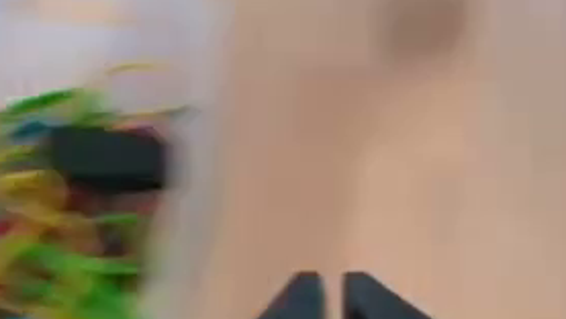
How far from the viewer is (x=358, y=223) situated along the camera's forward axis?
288 millimetres

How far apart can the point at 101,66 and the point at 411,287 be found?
188 mm

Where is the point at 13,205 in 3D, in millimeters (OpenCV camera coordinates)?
(-112, 19, 270)

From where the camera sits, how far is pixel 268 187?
0.980 feet

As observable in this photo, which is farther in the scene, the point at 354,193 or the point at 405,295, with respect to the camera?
the point at 354,193

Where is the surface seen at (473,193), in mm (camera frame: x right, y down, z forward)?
(84, 15, 295)

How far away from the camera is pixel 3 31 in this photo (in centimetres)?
35.0

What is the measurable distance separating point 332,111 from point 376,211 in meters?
0.057

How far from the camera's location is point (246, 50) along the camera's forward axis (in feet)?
1.119

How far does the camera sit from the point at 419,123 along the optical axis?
315mm

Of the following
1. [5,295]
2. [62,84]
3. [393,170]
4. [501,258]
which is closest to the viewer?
[5,295]

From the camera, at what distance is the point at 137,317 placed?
26.1 centimetres

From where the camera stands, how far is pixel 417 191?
29.6 cm

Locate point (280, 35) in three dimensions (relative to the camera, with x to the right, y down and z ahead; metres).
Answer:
(-0.001, -0.063, 0.345)

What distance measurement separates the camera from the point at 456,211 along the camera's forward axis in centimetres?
29.0

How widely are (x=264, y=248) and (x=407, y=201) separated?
0.067m

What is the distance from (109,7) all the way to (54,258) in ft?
0.514

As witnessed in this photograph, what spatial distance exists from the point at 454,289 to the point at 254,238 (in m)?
0.087

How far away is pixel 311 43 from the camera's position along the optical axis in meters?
0.342

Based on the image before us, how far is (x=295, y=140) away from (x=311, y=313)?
226 millimetres

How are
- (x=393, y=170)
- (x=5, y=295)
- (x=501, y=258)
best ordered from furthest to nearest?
(x=393, y=170)
(x=501, y=258)
(x=5, y=295)

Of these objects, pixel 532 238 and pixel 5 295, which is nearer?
pixel 5 295

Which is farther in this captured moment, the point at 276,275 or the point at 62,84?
the point at 62,84
